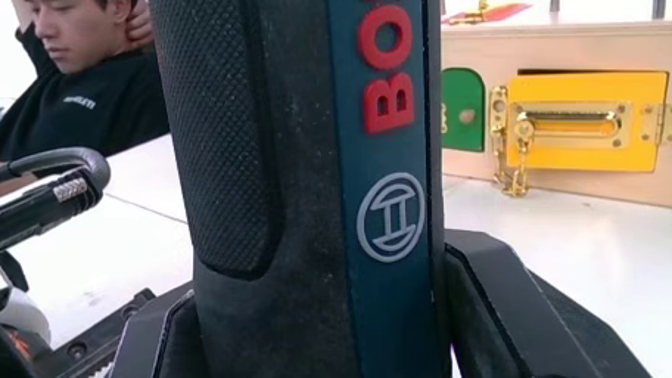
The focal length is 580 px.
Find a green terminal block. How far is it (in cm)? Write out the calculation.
Pixel: (462, 84)
Opposite edges: (463, 68), (463, 149)
Size in the image = 149 - 68 = 81 px
Real size ≈ 6.2 cm
Depth = focal length * real size / size in the image = 580 * 6.2 / 81 = 44.4 cm
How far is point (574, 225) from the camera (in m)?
0.385
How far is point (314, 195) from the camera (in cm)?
6.4
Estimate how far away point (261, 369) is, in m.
0.075
